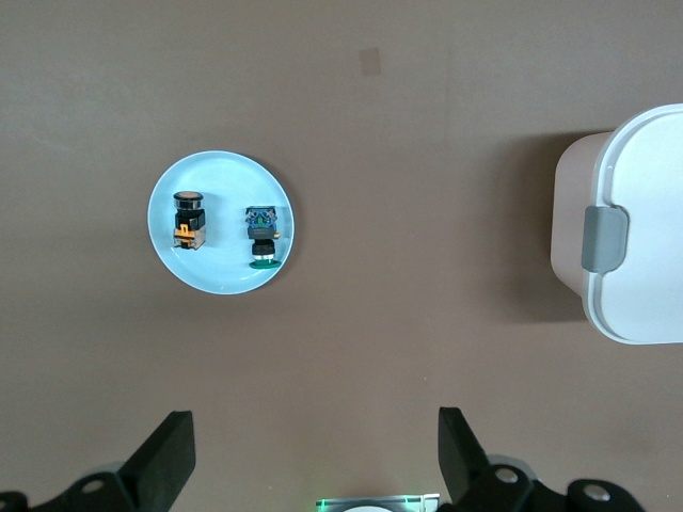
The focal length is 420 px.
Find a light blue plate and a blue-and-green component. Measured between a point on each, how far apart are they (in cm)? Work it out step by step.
Light blue plate: pixel (233, 184), depth ~ 52.6 cm
Blue-and-green component: pixel (261, 218), depth ~ 51.3 cm
Offset across the image ~ 6.0 cm
Depth offset = 52.6 - 51.3 = 1.3 cm
Total distance = sqrt(offset across the image**2 + depth offset**2) = sqrt(6.0**2 + 1.3**2) = 6.1 cm
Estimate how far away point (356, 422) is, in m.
0.618
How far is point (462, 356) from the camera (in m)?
0.591
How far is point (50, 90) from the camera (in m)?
0.498
